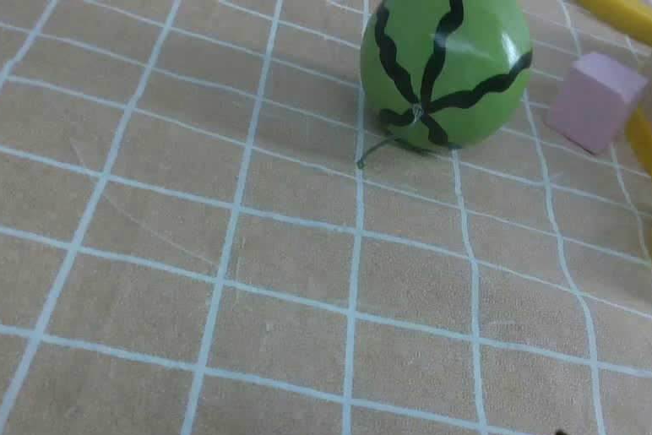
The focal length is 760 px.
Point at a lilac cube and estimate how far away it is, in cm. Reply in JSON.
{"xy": [600, 94], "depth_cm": 39.6}
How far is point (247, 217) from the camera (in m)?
0.290
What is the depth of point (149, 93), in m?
0.321
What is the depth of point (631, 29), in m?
0.542
